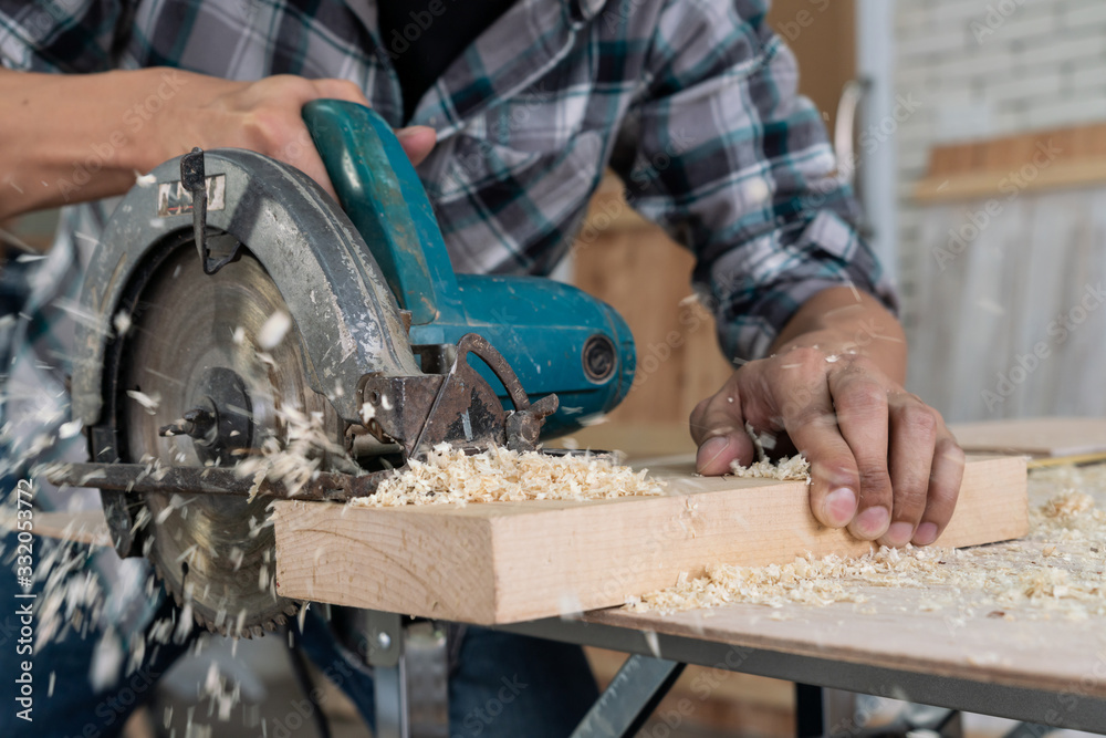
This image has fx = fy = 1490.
Say the depth of the saw blade guard located at (285, 256). (in cm) Number only.
68.3
Give an estimate of the overall length of the circular saw blade. (in cm) Number only.
19.2
What's the actual width across the circular saw? (in cm) Number only.
22.2
